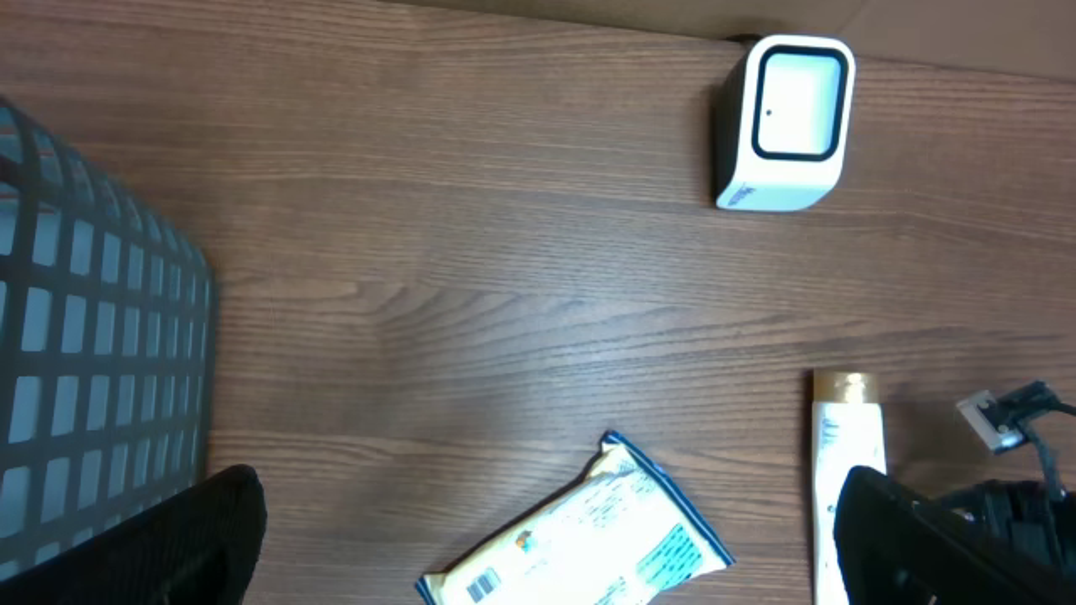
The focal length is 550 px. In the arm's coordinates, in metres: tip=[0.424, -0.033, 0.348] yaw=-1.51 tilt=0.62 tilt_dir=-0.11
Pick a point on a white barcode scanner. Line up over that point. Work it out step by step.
White barcode scanner: at (782, 103)
Where the gripper would land: (485, 410)
Offset right in the picture ≈ 0.218 m
Offset up in the picture ≈ 0.237 m
Picture right, in the arm's axes = (cos(yaw), sin(yaw)) = (cos(-1.51), sin(-1.51)) = (0.061, -0.998)
Picture up, in the arm's axes = (-sin(yaw), cos(yaw)) = (0.998, 0.061)
Move = offset right × picture right + offset up × picture up = 0.218 × (0.061, -0.998) + 0.237 × (0.998, 0.061) = (0.250, -0.203) m
Target = tip + move = (0.424, -0.033) + (0.250, -0.203) = (0.674, -0.236) m
Distance to move = √(0.250² + (-0.203)²) = 0.322 m
Lined up to begin with (within 0.02 m)? 0.322 ≥ 0.02, so no
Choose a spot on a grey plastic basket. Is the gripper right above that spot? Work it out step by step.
Grey plastic basket: at (106, 276)
Where the gripper would land: (485, 410)
Offset right in the picture ≈ -0.193 m
Offset up in the picture ≈ 0.070 m
Picture right, in the arm's axes = (cos(yaw), sin(yaw)) = (cos(-1.51), sin(-1.51)) = (0.061, -0.998)
Picture up, in the arm's axes = (-sin(yaw), cos(yaw)) = (0.998, 0.061)
Move = offset right × picture right + offset up × picture up = -0.193 × (0.061, -0.998) + 0.070 × (0.998, 0.061) = (0.058, 0.197) m
Target = tip + move = (0.424, -0.033) + (0.058, 0.197) = (0.482, 0.164) m
Distance to move = √(0.058² + 0.197²) = 0.205 m
Lined up (within 0.02 m)? 0.205 ≥ 0.02, so no
